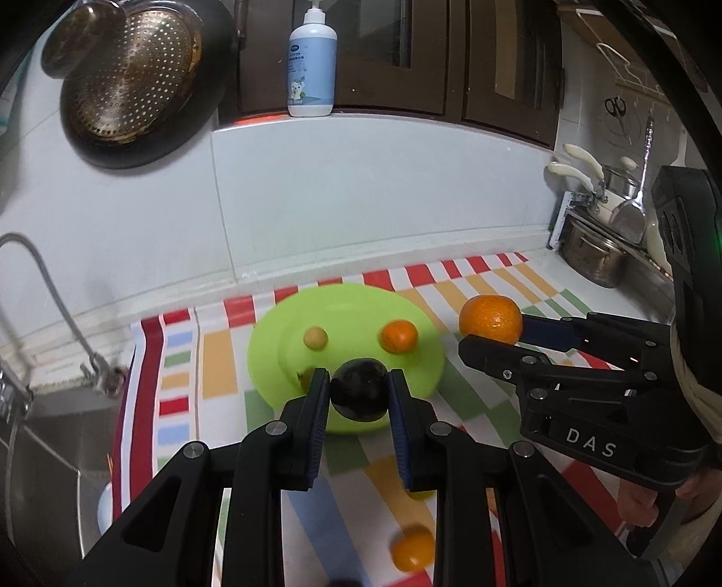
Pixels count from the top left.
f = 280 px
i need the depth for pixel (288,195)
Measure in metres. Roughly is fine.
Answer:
0.32 metres.
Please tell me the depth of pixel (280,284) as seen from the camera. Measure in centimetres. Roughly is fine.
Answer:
38 centimetres.
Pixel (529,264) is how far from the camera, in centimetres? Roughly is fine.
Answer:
50 centimetres.
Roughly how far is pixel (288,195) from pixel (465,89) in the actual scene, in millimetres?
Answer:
383 millimetres.
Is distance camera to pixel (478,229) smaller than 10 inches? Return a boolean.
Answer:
False
